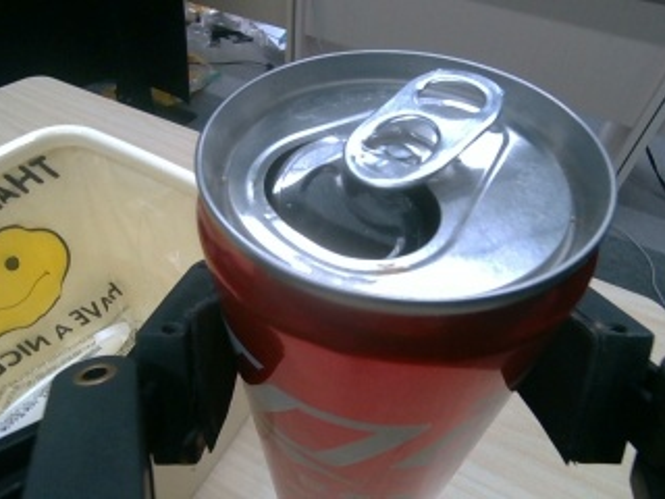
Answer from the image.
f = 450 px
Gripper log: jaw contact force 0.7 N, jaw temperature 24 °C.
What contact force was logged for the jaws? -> The logged jaw contact force was 0.7 N.
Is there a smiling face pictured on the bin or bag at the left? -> Yes, there is a yellow smiling face on it.
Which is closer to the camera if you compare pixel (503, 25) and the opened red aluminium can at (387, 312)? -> the opened red aluminium can at (387, 312)
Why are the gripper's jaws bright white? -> The gripper's jaws are actually black, not white.
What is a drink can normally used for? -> Holding a beverage
